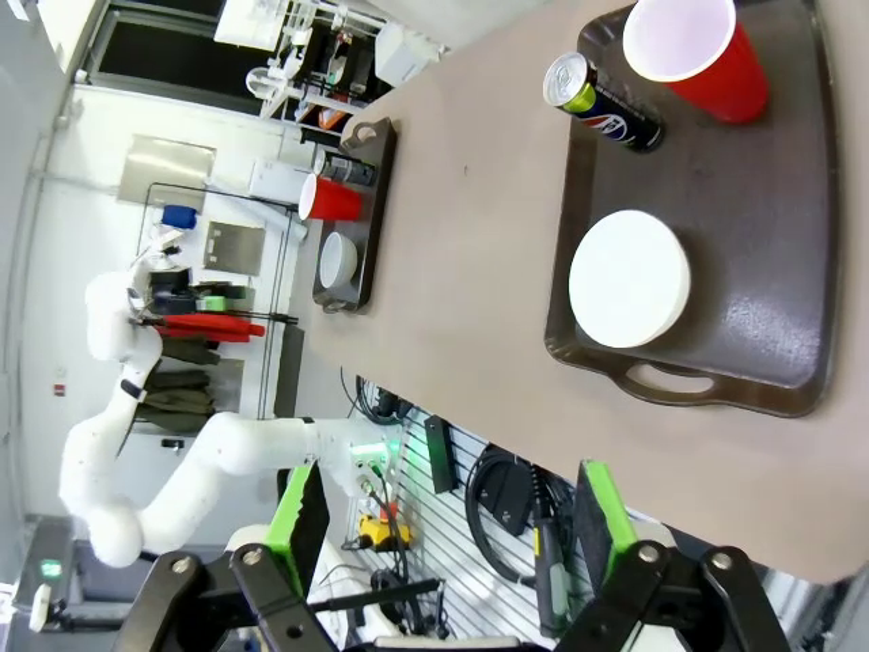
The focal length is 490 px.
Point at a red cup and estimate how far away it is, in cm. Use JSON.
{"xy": [327, 200], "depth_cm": 95.5}
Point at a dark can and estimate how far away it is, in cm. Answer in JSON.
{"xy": [577, 88], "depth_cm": 36.4}
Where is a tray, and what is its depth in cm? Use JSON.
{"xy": [747, 196], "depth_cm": 33.6}
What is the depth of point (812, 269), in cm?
28.9
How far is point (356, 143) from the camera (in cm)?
105.2
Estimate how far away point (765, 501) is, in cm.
30.4
